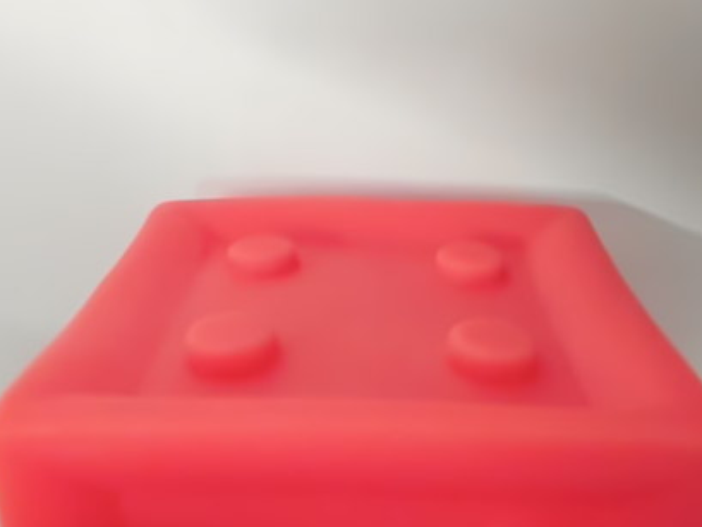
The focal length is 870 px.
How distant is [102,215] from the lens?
124mm

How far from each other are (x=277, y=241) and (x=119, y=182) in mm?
39

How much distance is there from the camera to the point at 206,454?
0.07 meters

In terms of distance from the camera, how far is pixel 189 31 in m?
0.12

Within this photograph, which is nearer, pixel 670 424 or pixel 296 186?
pixel 670 424

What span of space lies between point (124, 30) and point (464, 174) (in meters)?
0.05

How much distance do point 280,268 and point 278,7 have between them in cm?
4.2

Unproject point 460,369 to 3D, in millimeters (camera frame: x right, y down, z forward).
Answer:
(9, 9, 73)

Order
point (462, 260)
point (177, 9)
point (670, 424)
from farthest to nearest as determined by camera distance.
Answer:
point (177, 9), point (462, 260), point (670, 424)

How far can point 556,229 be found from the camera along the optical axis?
10.2 centimetres

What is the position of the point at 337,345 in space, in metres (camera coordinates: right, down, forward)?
(-0.001, 0.007, 0.077)

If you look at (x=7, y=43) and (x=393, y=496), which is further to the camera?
(x=7, y=43)

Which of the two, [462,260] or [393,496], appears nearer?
[393,496]

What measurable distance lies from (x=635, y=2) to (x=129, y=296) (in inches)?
2.94

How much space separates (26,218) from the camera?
12.5 centimetres

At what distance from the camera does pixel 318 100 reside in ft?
0.39

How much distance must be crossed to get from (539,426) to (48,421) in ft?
0.12

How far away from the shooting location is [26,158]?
12.2cm

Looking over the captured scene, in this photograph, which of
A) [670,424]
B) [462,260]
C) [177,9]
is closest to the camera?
[670,424]

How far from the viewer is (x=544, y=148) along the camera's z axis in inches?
4.67

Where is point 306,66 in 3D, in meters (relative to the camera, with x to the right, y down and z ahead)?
(-0.006, -0.027, 0.116)

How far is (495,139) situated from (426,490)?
0.209 ft

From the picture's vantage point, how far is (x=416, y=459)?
0.07 metres
